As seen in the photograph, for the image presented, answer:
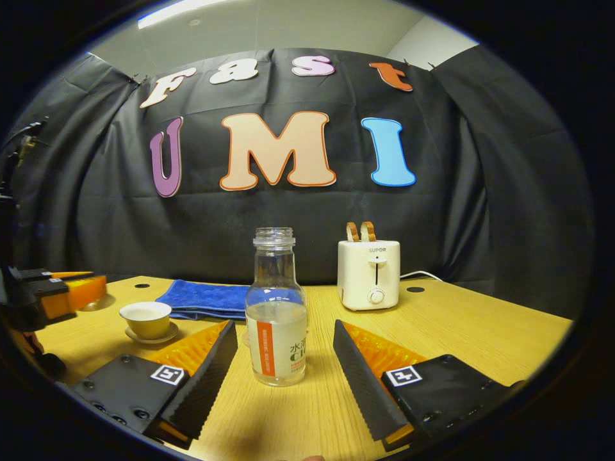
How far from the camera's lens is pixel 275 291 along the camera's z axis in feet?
0.556

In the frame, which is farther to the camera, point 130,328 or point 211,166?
point 211,166

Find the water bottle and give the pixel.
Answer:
(275,307)

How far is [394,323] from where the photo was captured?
321 millimetres

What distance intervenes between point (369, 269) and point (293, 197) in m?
0.336

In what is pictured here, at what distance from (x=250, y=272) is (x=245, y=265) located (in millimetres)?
32

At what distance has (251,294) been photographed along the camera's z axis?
172 millimetres

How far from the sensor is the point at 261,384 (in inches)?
6.49

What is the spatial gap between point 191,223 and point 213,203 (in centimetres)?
11.6

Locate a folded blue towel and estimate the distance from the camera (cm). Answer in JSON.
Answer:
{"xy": [203, 298], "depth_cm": 39.5}

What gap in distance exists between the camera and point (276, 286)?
0.564 ft

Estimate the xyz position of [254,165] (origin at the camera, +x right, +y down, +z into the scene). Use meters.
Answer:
(-0.161, -0.231, 0.588)

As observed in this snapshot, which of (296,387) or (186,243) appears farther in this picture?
(186,243)

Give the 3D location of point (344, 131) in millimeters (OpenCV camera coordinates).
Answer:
(129, -373, 600)

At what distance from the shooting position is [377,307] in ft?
1.270

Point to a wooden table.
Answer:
[456, 333]

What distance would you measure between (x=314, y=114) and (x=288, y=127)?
0.111 metres

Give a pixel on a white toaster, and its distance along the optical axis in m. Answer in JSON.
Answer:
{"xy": [369, 274], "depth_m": 0.387}

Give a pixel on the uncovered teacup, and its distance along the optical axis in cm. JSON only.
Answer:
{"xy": [145, 319], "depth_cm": 19.0}

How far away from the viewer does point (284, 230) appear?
0.611 feet

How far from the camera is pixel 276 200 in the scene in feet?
1.965

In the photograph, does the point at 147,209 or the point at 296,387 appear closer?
the point at 296,387
